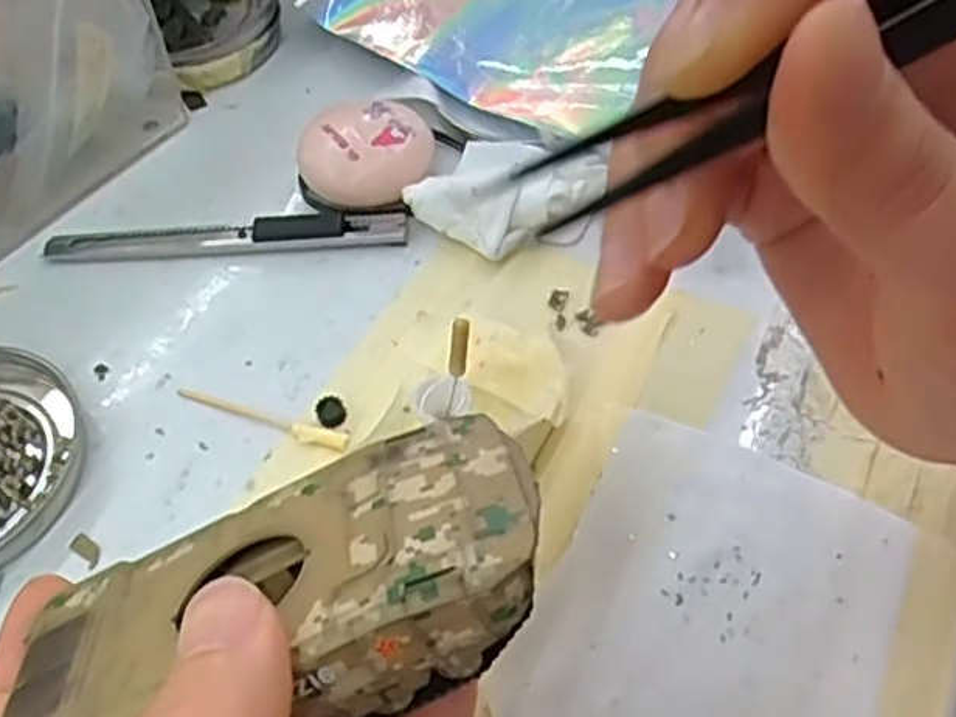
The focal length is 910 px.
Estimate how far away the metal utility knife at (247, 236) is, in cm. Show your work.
Edge pixels: (42, 248), (409, 227)
True size across the view ≈ 13.0 cm
Size in pixels = sqrt((409 - 42)^2 + (248 - 227)^2) = 368 px
Distance = focal length * true size / size in pixels = 910 * 13.0 / 368 = 32.1 cm
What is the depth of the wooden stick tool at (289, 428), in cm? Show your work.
Edge pixels: (179, 395), (349, 441)
True size across the view ≈ 5.4 cm
Size in pixels = sqrt((349 - 179)^2 + (441 - 395)^2) = 176 px
Distance = focal length * true size / size in pixels = 910 * 5.4 / 176 = 27.9 cm
